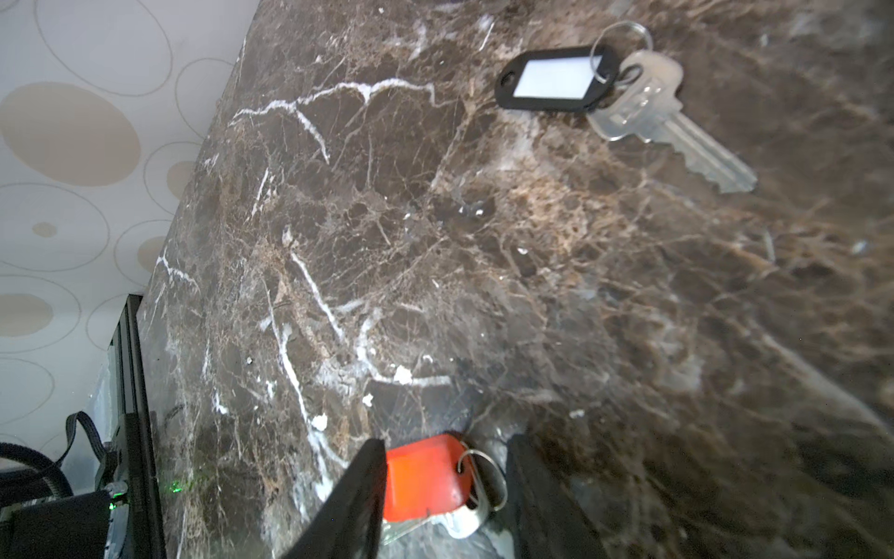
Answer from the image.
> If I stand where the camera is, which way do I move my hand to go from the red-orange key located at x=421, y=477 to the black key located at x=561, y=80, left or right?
right
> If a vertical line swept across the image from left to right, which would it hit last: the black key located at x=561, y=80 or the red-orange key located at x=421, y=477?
the black key
